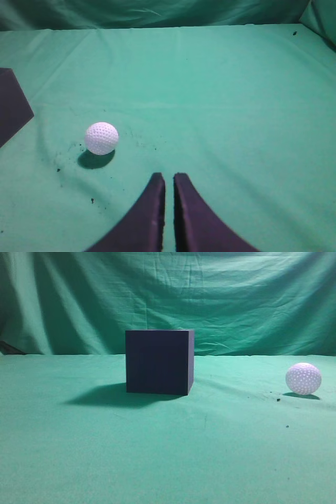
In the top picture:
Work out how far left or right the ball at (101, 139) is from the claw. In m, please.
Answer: 0.072 meters to the left
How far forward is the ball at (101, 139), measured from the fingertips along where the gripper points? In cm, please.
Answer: approx. 16.1 centimeters
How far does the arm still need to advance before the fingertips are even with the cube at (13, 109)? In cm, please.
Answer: approx. 23.2 centimeters
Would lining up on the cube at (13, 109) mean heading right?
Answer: no
